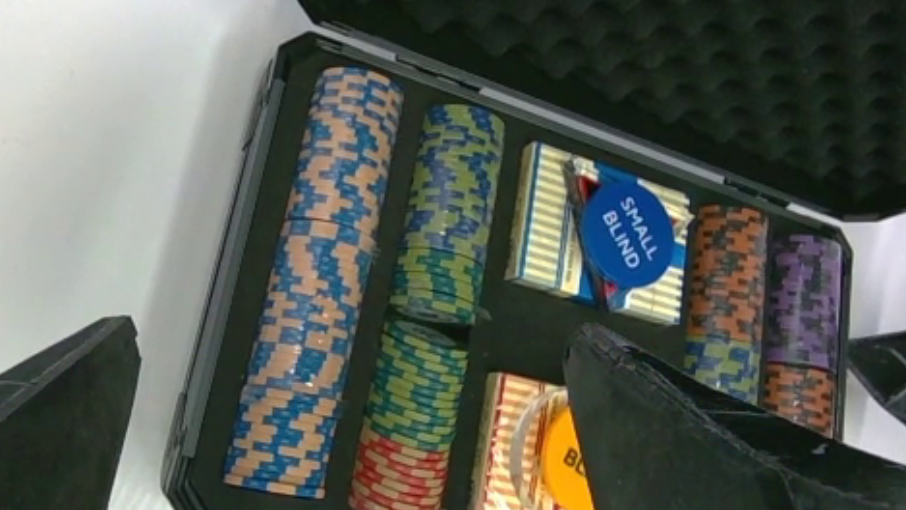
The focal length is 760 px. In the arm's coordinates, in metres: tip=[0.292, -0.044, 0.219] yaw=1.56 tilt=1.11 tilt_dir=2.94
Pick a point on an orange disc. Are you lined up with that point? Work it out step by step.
Orange disc: pixel (566, 481)
Where the gripper would land if lowered vertically: (207, 373)
Gap right in the picture ≈ 0.143 m
Gap up in the picture ≈ -0.043 m
Picture right, in the arm's axes = (cos(yaw), sin(yaw)) = (cos(1.56), sin(1.56)) = (0.011, 1.000)
Picture up, in the arm's axes = (-sin(yaw), cos(yaw)) = (-1.000, 0.011)
Move = gap right · picture right + gap up · picture up = 0.143 · (0.011, 1.000) + (-0.043) · (-1.000, 0.011) = (0.045, 0.143) m
New position = tip + move = (0.292, -0.044) + (0.045, 0.143) = (0.337, 0.099) m
Length of the move = √(0.045² + 0.143²) = 0.150 m
Lined up (within 0.02 m)? 0.150 ≥ 0.02, so no
